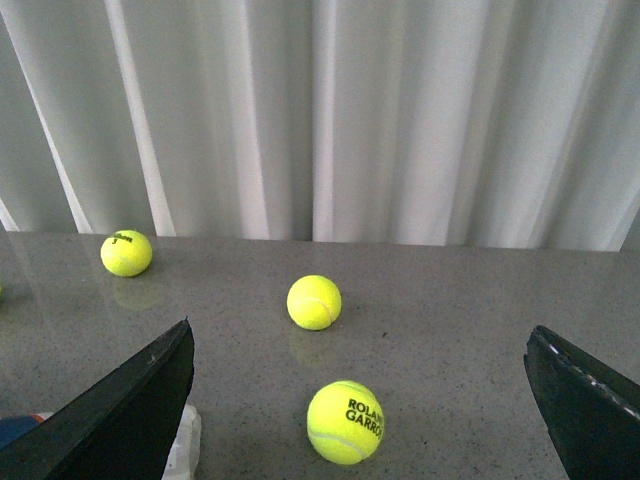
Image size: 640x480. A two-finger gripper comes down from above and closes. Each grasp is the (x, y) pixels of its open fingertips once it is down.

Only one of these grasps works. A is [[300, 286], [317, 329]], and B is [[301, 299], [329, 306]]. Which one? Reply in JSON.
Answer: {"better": "A", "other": "too_narrow"}

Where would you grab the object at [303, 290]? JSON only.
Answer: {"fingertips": [[286, 293], [345, 315]]}

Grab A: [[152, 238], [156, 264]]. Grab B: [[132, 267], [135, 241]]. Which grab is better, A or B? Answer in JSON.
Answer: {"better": "B", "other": "slips"}

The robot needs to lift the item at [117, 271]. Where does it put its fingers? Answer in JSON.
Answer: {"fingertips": [[100, 263], [153, 244]]}

